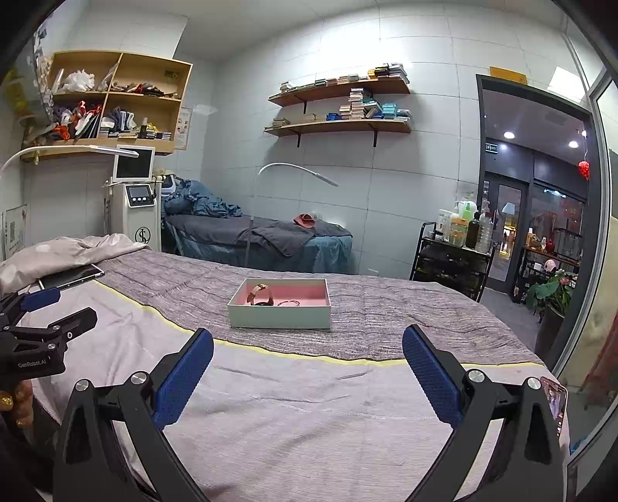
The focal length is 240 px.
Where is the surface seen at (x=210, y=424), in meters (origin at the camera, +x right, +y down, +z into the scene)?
(-0.112, 0.186, 0.204)

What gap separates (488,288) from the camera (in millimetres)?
2792

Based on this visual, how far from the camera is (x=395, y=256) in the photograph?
152.7cm

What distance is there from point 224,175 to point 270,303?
2377mm

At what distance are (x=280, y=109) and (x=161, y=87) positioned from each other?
1151 millimetres

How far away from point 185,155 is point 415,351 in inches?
128.19

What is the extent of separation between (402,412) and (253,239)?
3.542 feet

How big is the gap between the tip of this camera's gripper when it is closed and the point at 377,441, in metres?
0.185

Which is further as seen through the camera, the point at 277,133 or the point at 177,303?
the point at 277,133

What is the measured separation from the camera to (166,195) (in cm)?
205.7

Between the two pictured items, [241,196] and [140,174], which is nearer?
[140,174]

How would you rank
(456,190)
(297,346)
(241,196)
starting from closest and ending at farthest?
1. (297,346)
2. (456,190)
3. (241,196)

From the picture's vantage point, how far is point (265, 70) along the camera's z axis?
75.64 inches

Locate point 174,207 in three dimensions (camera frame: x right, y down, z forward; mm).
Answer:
(-1222, -477, 1881)

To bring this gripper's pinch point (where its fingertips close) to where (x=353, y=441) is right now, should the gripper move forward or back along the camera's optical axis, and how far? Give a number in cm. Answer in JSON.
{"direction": "forward", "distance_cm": 6.5}

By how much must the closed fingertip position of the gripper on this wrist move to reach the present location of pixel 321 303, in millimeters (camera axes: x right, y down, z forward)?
(29, 64, 417)

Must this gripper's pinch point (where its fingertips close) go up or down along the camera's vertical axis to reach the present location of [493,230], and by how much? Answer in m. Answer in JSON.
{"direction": "up", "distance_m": 0.163}

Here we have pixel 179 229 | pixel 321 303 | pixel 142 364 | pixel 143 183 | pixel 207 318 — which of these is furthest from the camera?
pixel 179 229

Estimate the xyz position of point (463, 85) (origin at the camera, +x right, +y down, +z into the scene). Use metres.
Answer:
(1.016, -1.145, 0.973)

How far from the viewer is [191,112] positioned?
94.22 inches

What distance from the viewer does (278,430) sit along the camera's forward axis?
0.208m

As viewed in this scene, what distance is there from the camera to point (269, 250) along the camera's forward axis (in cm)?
117.9

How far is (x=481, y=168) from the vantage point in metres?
1.079

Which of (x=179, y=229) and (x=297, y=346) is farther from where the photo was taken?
(x=179, y=229)

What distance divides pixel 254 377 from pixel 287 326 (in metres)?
0.150

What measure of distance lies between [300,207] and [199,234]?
840 mm

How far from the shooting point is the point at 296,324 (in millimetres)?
438
